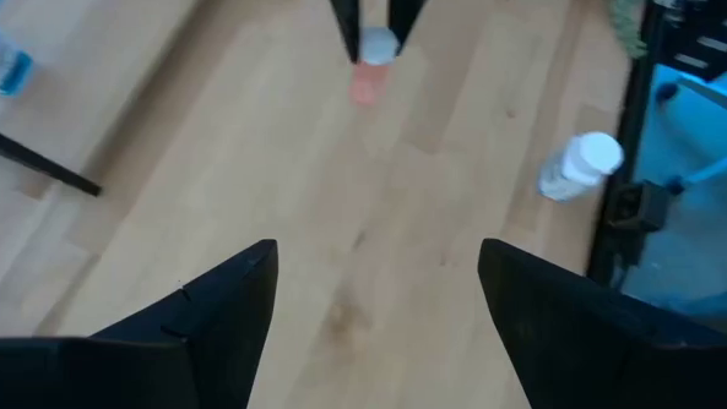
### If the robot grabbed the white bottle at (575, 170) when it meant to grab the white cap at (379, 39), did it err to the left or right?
Right.

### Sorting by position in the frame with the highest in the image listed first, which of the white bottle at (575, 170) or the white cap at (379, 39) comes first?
The white cap.

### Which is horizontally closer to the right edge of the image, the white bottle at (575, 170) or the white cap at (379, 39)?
The white bottle.

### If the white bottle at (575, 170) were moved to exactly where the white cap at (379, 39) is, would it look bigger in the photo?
Yes.

